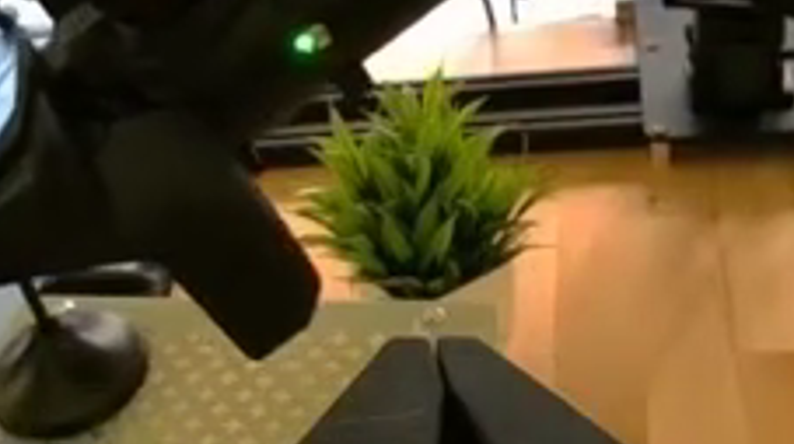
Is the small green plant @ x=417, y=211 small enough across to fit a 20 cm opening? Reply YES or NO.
YES
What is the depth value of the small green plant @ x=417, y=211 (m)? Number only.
0.55
